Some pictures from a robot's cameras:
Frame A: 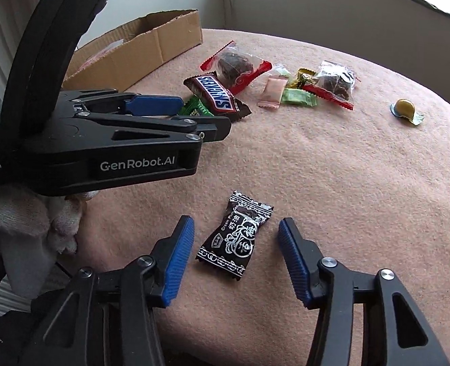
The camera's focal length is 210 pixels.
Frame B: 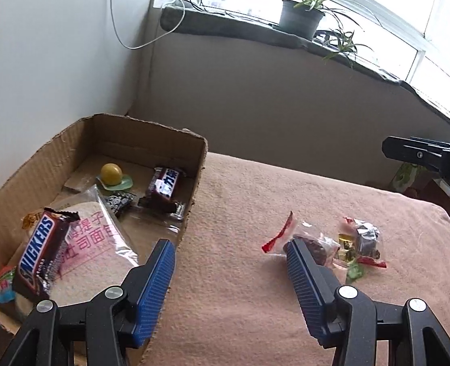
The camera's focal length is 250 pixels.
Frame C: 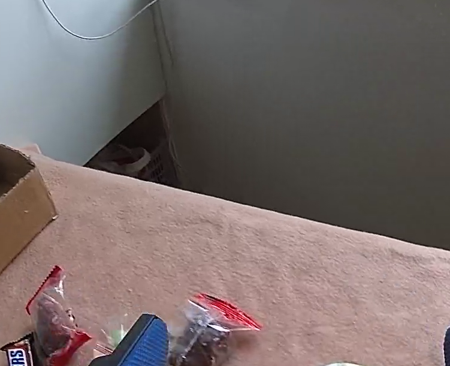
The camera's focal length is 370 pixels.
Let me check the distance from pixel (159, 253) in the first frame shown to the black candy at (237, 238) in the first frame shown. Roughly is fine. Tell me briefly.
It's about 46 millimetres.

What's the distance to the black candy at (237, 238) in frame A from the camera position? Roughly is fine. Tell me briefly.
It's 114 millimetres away.

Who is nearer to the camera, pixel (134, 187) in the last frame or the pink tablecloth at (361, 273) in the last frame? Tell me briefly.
The pink tablecloth at (361, 273) in the last frame, I think.

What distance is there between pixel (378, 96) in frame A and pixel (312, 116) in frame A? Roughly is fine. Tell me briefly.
Roughly 115 millimetres in a straight line.

